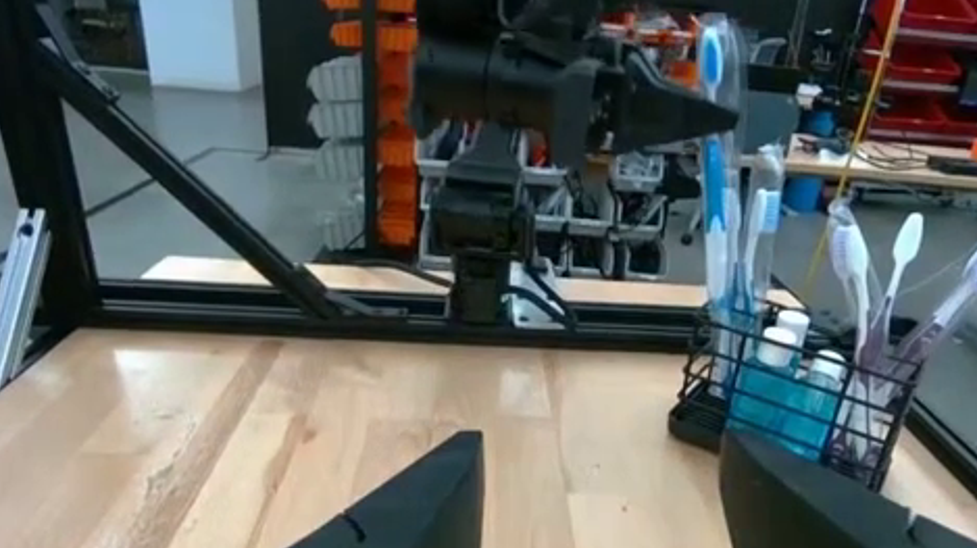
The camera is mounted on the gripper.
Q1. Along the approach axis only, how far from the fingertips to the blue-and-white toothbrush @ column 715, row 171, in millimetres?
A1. Around 352 millimetres forward.

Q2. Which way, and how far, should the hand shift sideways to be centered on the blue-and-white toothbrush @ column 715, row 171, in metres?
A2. Something like 0.106 metres to the right.

